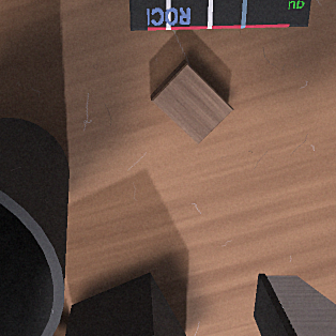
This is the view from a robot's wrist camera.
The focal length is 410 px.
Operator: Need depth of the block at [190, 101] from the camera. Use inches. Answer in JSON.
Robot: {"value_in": 6.8}
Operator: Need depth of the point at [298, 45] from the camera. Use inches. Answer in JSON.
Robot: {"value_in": 7.1}
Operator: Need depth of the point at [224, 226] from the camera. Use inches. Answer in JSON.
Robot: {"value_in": 8.2}
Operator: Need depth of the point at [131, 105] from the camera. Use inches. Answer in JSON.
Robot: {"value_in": 7.2}
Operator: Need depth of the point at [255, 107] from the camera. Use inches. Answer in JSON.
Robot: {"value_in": 7.4}
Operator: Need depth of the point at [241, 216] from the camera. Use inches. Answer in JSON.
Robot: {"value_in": 8.1}
